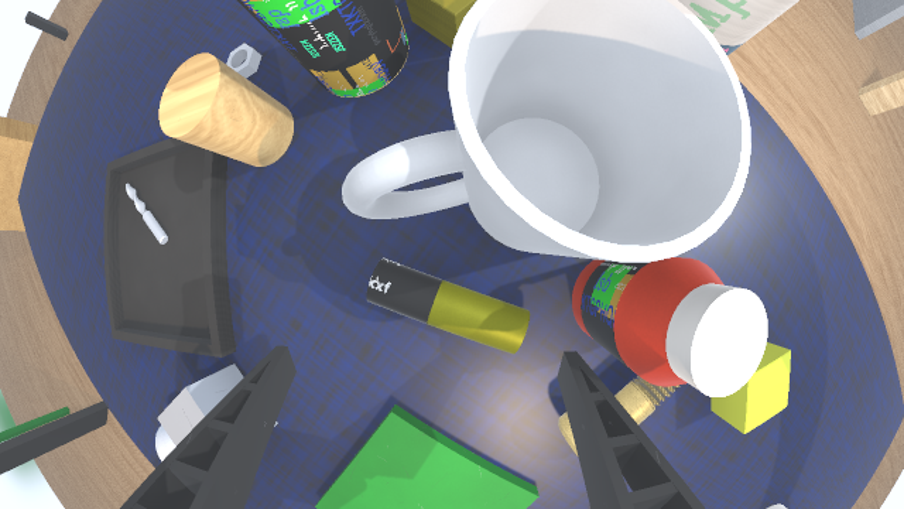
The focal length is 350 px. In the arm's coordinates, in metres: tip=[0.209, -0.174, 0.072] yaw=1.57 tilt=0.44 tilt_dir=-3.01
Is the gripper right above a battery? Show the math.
Battery: at (448, 306)
Where the gripper would land: (438, 330)
Gap right in the picture ~ 0.006 m
Gap up in the picture ~ 0.016 m
Picture right, in the arm's axes = (cos(yaw), sin(yaw)) = (cos(1.57), sin(1.57)) = (0.001, 1.000)
Picture up, in the arm's axes = (-sin(yaw), cos(yaw)) = (-1.000, 0.001)
Move = gap right * picture right + gap up * picture up = 0.006 * (0.001, 1.000) + 0.016 * (-1.000, 0.001) = (-0.016, 0.006) m
Target = tip + move = (0.209, -0.174) + (-0.016, 0.006) = (0.193, -0.168) m
Length of the move = sqrt((-0.016)**2 + 0.006**2) = 0.017 m
Lined up (within 0.02 m)? 0.017 < 0.02, so yes
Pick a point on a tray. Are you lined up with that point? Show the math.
Tray: at (173, 269)
Where the gripper would land: (438, 330)
Gap right in the picture ~ -0.171 m
Gap up in the picture ~ 0.027 m
Picture right, in the arm's axes = (cos(yaw), sin(yaw)) = (cos(1.57), sin(1.57)) = (0.001, 1.000)
Picture up, in the arm's axes = (-sin(yaw), cos(yaw)) = (-1.000, 0.001)
Move = gap right * picture right + gap up * picture up = -0.171 * (0.001, 1.000) + 0.027 * (-1.000, 0.001) = (-0.027, -0.171) m
Target = tip + move = (0.209, -0.174) + (-0.027, -0.171) = (0.182, -0.345) m
Length of the move = sqrt((-0.027)**2 + (-0.171)**2) = 0.173 m
Lined up (within 0.02 m)? 0.173 >= 0.02, so no
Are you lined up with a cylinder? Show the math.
Cylinder: at (225, 112)
Where the gripper would land: (438, 330)
Gap right in the picture ~ -0.082 m
Gap up in the picture ~ 0.095 m
Picture right, in the arm's axes = (cos(yaw), sin(yaw)) = (cos(1.57), sin(1.57)) = (0.001, 1.000)
Picture up, in the arm's axes = (-sin(yaw), cos(yaw)) = (-1.000, 0.001)
Move = gap right * picture right + gap up * picture up = -0.082 * (0.001, 1.000) + 0.095 * (-1.000, 0.001) = (-0.095, -0.082) m
Target = tip + move = (0.209, -0.174) + (-0.095, -0.082) = (0.114, -0.256) m
Length of the move = sqrt((-0.095)**2 + (-0.082)**2) = 0.125 m
Lined up (within 0.02 m)? 0.125 >= 0.02, so no
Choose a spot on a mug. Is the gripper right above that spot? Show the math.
Mug: at (578, 132)
Where the gripper would land: (438, 330)
Gap right in the picture ~ 0.066 m
Gap up in the picture ~ 0.095 m
Picture right, in the arm's axes = (cos(yaw), sin(yaw)) = (cos(1.57), sin(1.57)) = (0.001, 1.000)
Picture up, in the arm's axes = (-sin(yaw), cos(yaw)) = (-1.000, 0.001)
Move = gap right * picture right + gap up * picture up = 0.066 * (0.001, 1.000) + 0.095 * (-1.000, 0.001) = (-0.095, 0.066) m
Target = tip + move = (0.209, -0.174) + (-0.095, 0.066) = (0.114, -0.108) m
Length of the move = sqrt((-0.095)**2 + 0.066**2) = 0.116 m
Lined up (within 0.02 m)? 0.116 >= 0.02, so no
